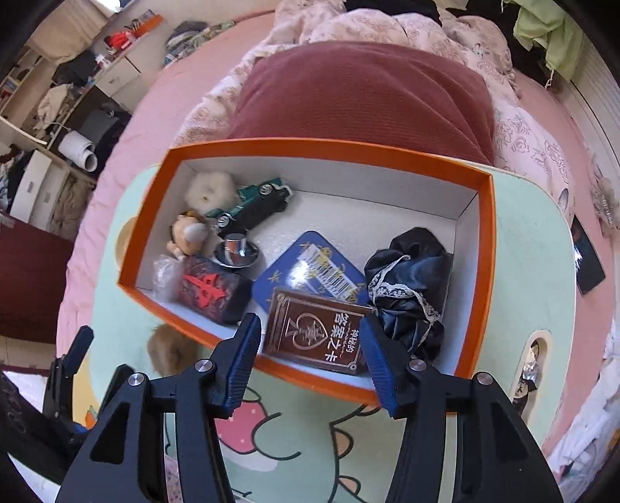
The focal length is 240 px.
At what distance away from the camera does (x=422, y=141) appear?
183 mm

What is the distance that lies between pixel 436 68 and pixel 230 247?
0.299m

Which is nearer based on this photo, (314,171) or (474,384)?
(474,384)

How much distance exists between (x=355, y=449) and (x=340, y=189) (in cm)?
21.0

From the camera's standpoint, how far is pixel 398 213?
0.176 m

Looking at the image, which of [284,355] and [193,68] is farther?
[193,68]

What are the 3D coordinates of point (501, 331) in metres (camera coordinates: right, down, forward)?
(0.151, 0.057, 0.136)

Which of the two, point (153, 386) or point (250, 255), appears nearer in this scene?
point (153, 386)

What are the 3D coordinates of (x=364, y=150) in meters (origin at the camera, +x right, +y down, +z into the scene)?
(0.036, -0.067, 0.138)

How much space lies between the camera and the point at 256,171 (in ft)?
0.635

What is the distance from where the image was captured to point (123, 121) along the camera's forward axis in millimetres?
923

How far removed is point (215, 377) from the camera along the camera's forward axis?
0.239 feet

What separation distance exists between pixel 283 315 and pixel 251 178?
0.422 feet

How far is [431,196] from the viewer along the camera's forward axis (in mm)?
152

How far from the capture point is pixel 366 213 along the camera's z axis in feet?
0.602

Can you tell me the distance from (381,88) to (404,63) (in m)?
0.059

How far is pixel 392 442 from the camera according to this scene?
13.7 centimetres
